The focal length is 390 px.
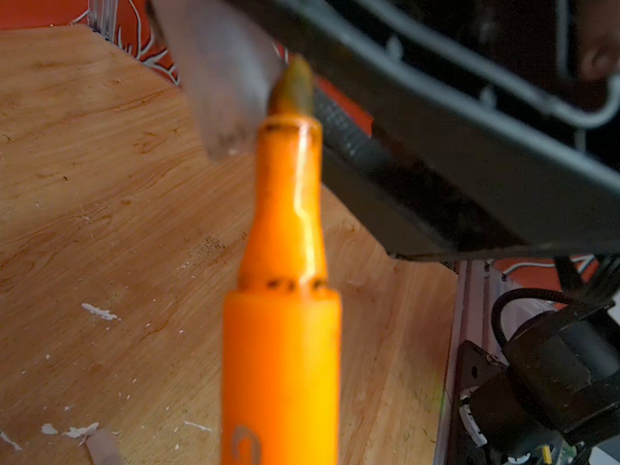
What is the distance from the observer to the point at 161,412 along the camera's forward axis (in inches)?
10.16

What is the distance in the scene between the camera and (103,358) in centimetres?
26.6

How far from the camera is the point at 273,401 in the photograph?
1.82 inches

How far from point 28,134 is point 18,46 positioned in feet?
0.66

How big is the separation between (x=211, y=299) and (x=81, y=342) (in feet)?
0.38

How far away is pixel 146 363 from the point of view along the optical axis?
27.9 cm

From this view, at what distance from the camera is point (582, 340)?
0.30 m

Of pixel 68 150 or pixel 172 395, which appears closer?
pixel 172 395

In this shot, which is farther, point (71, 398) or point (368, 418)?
point (368, 418)

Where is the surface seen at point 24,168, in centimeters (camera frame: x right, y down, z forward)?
(-28.4, -6.0, 36.1)

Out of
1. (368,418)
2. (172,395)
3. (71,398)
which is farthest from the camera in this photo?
(368,418)

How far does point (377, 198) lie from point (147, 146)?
0.46 m

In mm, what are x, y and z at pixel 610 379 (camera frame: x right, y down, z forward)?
(200, 94, 283)

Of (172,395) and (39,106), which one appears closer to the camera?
(172,395)

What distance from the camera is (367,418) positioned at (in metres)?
0.34

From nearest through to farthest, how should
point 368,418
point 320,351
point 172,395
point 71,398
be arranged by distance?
point 320,351 → point 71,398 → point 172,395 → point 368,418

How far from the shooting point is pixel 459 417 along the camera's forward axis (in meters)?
0.38

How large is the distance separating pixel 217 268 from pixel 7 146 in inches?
9.68

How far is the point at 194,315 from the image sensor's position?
1.083 feet

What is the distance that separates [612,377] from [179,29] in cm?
33.7

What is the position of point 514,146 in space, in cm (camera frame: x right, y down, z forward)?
(2.9, -1.1, 6.2)

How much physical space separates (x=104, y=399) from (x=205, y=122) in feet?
0.84

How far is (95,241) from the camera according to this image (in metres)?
0.34
